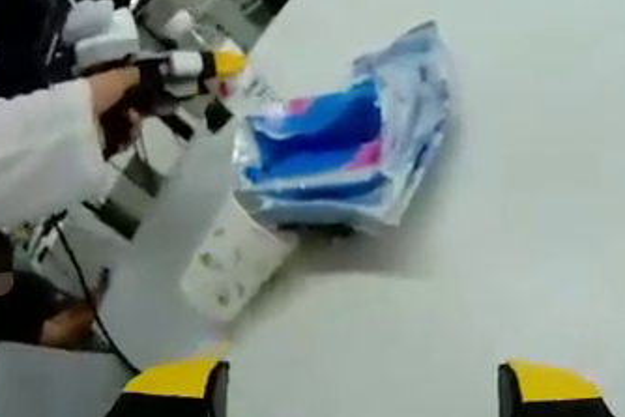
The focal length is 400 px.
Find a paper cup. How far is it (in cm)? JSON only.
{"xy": [242, 253], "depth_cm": 25.1}
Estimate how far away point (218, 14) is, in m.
3.852
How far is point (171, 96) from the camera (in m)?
0.362
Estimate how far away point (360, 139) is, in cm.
26.8
